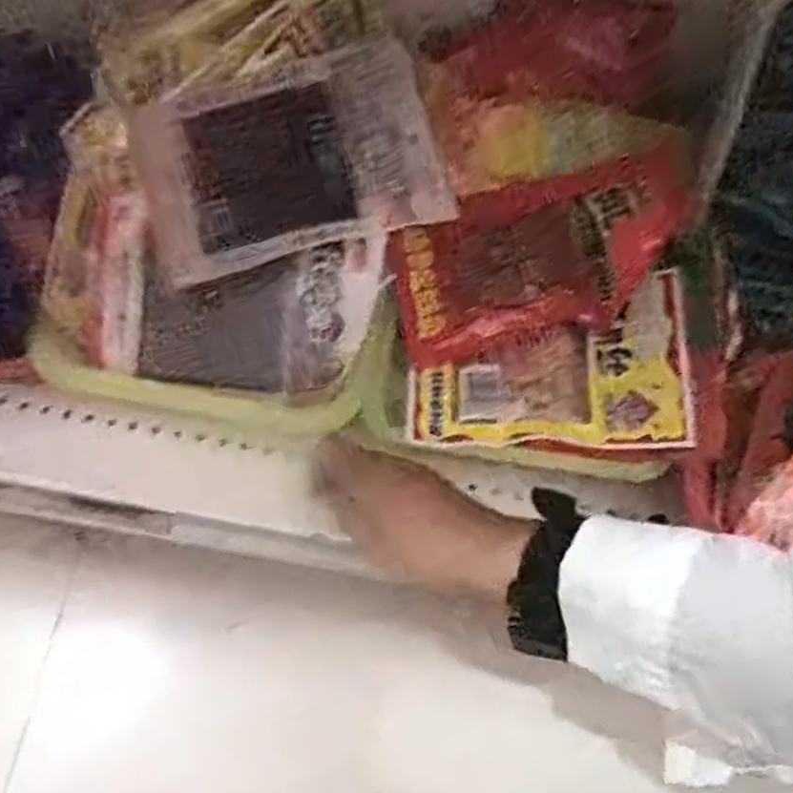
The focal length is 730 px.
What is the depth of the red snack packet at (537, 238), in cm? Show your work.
Endpoints: (396, 293), (690, 205)
Physical size ≈ 18.1 cm
Apparent size = √((690 − 396)² + (293 − 205)²) = 307 px
Depth = focal length × physical size / apparent size = 730 × 18.1 / 307 = 43.0 cm
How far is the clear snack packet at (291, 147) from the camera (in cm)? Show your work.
Endpoints: (146, 199), (430, 124)
Physical size ≈ 17.9 cm
Apparent size = √((430 − 146)² + (199 − 124)²) = 294 px
Depth = focal length × physical size / apparent size = 730 × 17.9 / 294 = 44.4 cm
